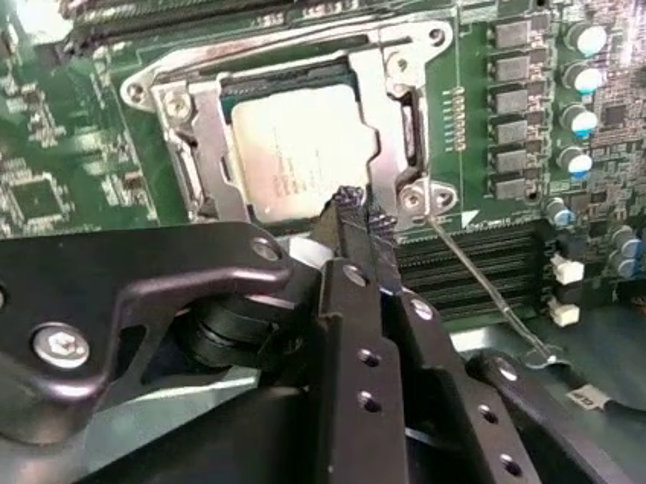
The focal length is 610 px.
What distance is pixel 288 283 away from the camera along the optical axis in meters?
0.12

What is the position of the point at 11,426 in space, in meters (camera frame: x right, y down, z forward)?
(-0.035, 0.021, 0.066)

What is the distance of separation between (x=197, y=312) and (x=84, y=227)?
0.410ft

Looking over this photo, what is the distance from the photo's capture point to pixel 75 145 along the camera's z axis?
19.6cm

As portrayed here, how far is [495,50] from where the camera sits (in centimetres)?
19.1

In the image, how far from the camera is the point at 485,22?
0.19m

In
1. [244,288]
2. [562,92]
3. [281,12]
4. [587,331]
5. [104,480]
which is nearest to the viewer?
[104,480]

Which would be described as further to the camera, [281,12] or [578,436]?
[281,12]

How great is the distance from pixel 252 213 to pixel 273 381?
10.5 cm

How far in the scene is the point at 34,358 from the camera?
2.58 inches

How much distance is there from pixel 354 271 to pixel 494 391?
0.119ft

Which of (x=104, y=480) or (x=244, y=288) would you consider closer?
(x=104, y=480)

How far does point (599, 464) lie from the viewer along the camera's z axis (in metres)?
0.10

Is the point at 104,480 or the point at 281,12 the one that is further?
the point at 281,12

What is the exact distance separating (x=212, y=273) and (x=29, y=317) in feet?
0.11

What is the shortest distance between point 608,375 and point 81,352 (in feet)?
0.67

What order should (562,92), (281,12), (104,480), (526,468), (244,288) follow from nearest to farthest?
1. (104,480)
2. (526,468)
3. (244,288)
4. (281,12)
5. (562,92)

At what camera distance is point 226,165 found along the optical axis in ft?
0.64

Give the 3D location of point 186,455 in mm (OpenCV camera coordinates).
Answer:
(-16, 24, 67)

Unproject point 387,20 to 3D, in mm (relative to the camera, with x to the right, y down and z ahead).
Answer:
(19, -66, 183)

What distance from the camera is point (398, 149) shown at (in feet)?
0.65

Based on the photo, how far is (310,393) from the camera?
3.36 inches

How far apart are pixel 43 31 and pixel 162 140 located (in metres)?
0.05
